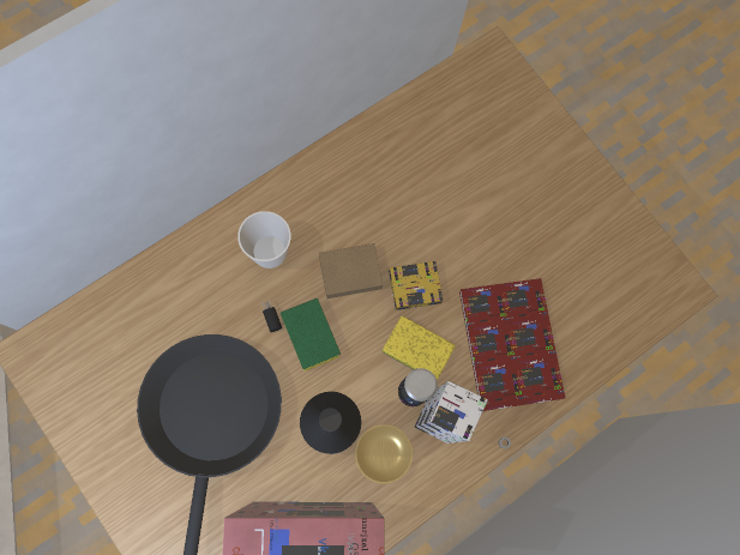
Q: How far into the scene is the spot at pixel (533, 362), counting from the camera in meters?
A: 1.24 m
Q: 0.8 m: is the cup at (265, 239) farther than that from the camera? Return a boolean.
A: True
Q: Can you estimate how far the box at (350, 271) is from the spot at pixel (691, 167) in meters?
A: 1.59 m
Q: what depth is the box at (350, 271) at
(in meters)
A: 1.25 m
Q: Can you tell how far the sponge at (311, 335) is from the camera in meters?
A: 1.21 m
Q: How far does the spot at pixel (481, 293) lie from the point of view of this shot in meters?
A: 1.26 m
Q: How much farther than the book at (511, 344) is the spot at pixel (691, 167) from the camera in meters?
A: 1.08 m
